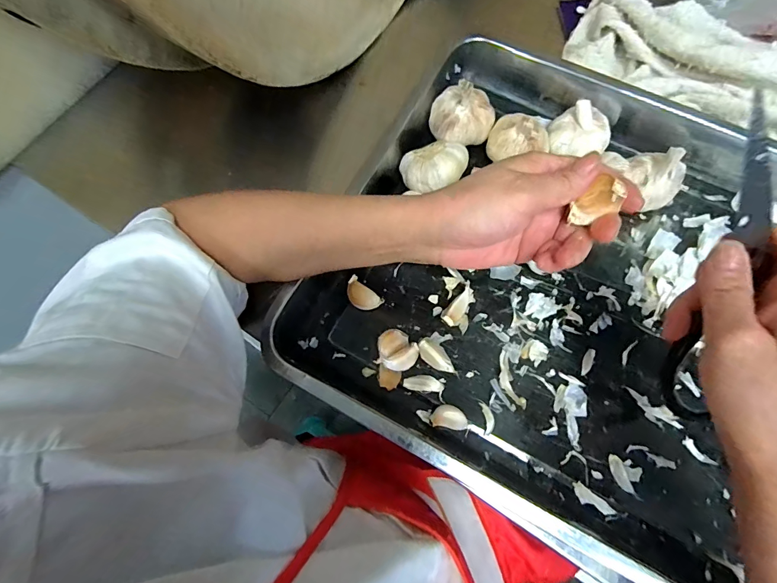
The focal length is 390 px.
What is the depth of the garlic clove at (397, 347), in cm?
33.9
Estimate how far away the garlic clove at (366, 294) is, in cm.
35.9
